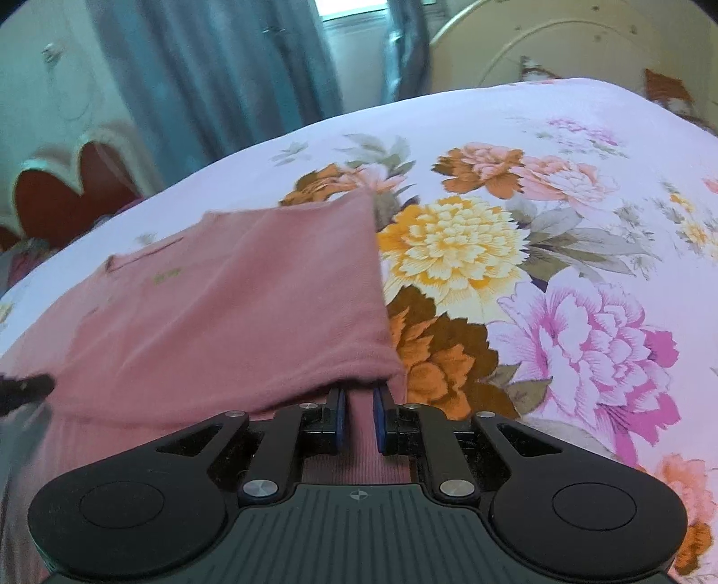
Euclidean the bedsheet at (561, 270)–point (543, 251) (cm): 2.1
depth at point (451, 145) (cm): 34.6
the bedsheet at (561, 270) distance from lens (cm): 19.6
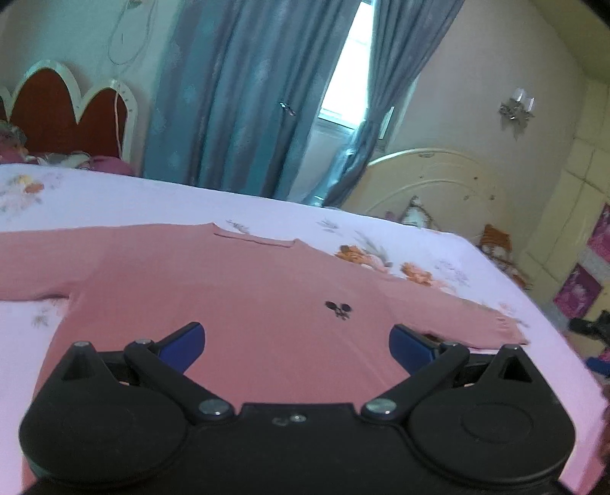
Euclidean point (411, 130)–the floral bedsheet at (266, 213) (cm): 131.3
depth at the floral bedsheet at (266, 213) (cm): 68.3
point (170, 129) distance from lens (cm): 123.0
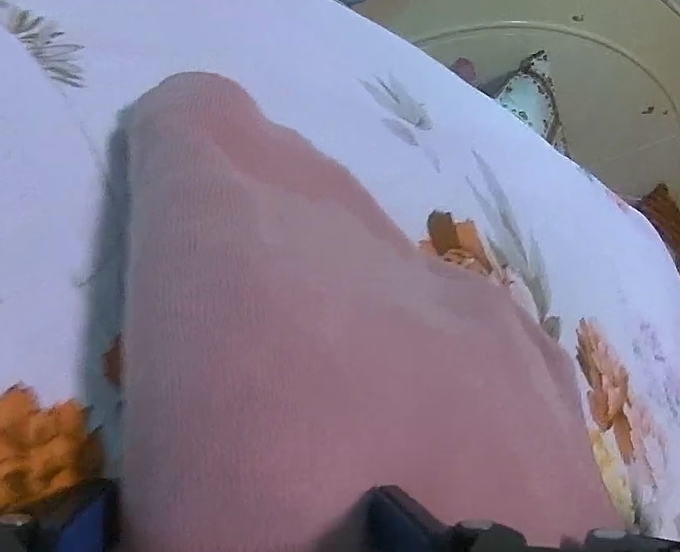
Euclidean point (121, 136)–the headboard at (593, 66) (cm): 155.7
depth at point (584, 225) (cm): 52.4
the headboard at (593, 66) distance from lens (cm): 146.1
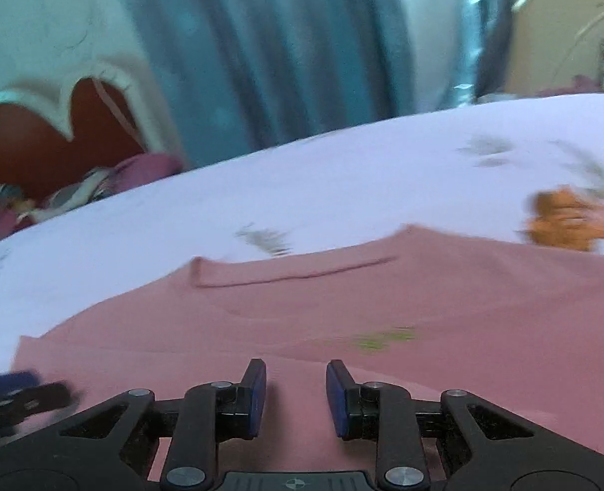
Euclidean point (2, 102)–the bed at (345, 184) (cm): 170.5
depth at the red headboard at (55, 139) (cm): 128.1
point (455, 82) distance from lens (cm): 109.5
